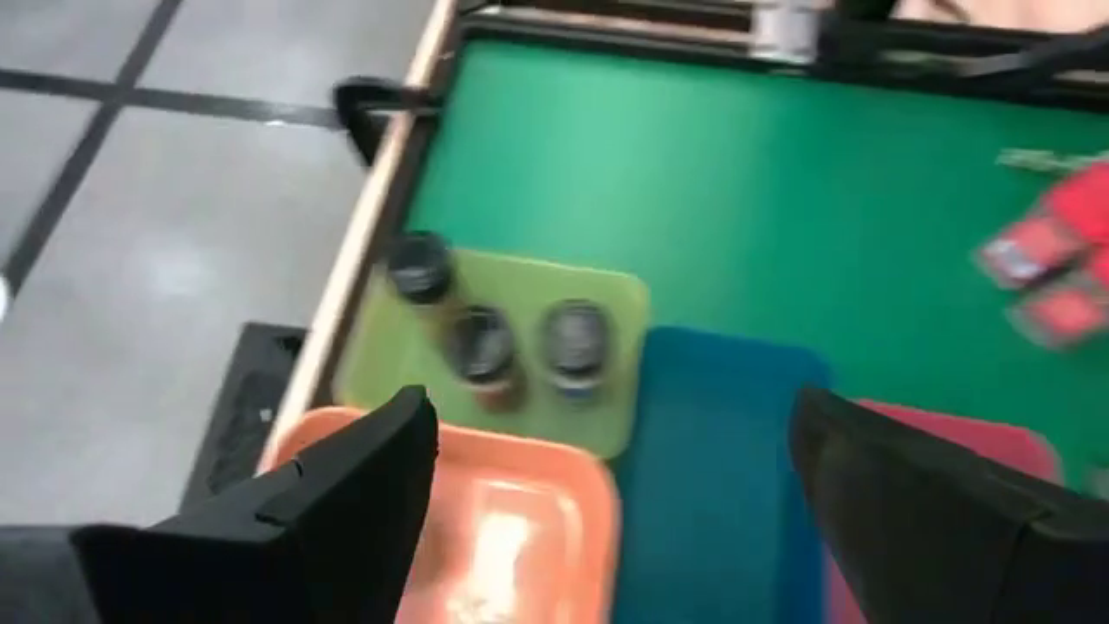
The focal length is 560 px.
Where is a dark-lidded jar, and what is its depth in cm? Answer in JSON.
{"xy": [482, 357], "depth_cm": 32.3}
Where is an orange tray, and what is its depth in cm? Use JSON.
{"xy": [513, 564], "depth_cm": 37.5}
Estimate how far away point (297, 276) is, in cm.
143.3
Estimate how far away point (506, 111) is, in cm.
52.5
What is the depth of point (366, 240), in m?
0.46
